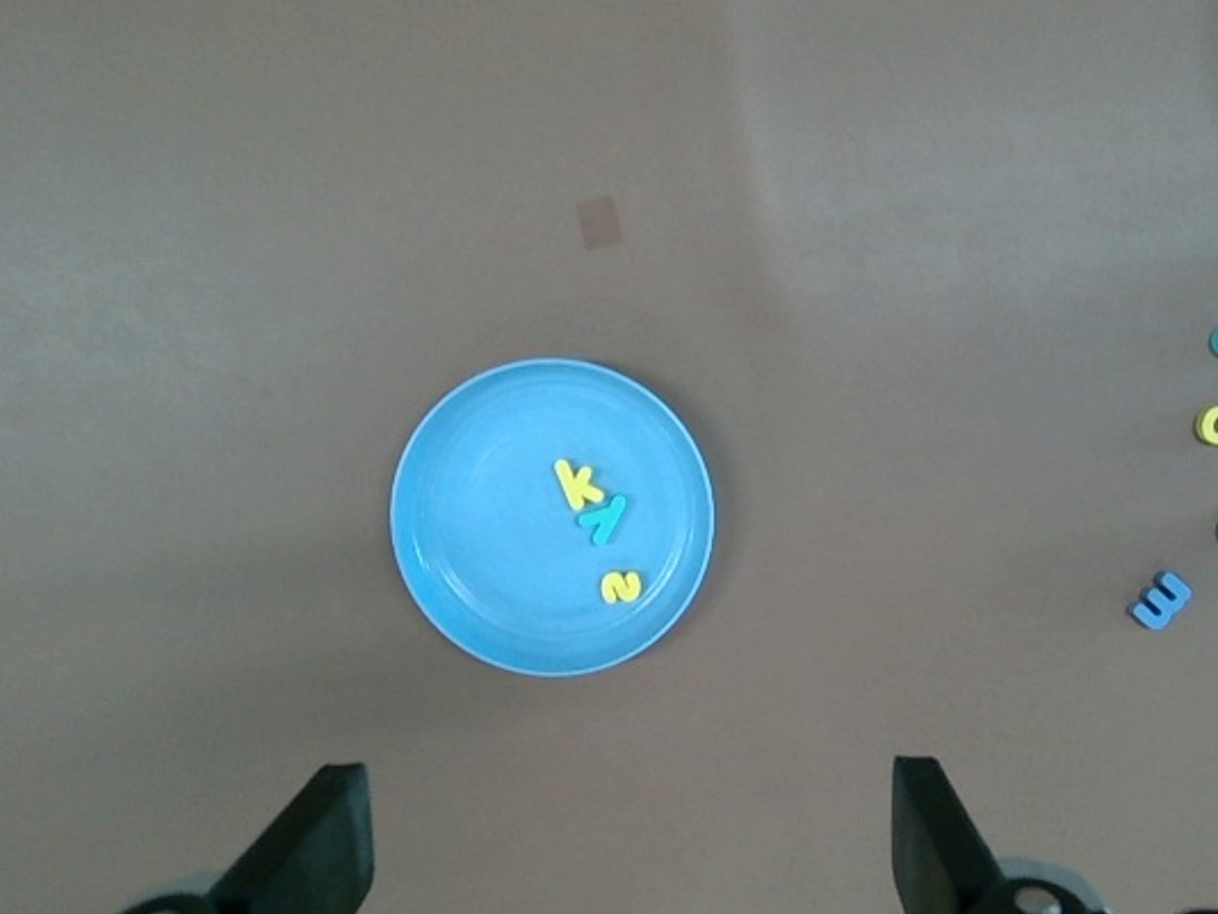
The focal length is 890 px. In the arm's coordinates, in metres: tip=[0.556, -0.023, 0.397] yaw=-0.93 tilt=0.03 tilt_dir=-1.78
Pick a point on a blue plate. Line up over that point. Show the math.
Blue plate: pixel (509, 568)
Spot straight below the gripper: (664, 473)
Error right in the image ≈ -0.099 m
Error up in the image ≈ -0.059 m
Image right, in the arm's axes = (cos(yaw), sin(yaw)) = (cos(-0.93), sin(-0.93)) = (0.598, -0.802)
Image up, in the arm's axes = (-sin(yaw), cos(yaw)) = (0.802, 0.598)
Move = error right * image right + error up * image up = -0.099 * (0.598, -0.802) + (-0.059) * (0.802, 0.598) = (-0.107, 0.044) m
Goal = tip + move = (0.556, -0.023) + (-0.107, 0.044) = (0.449, 0.021) m
Distance to move = sqrt((-0.107)^2 + 0.044^2) = 0.116 m
Already lined up (within 0.02 m)? 0.116 >= 0.02, so no
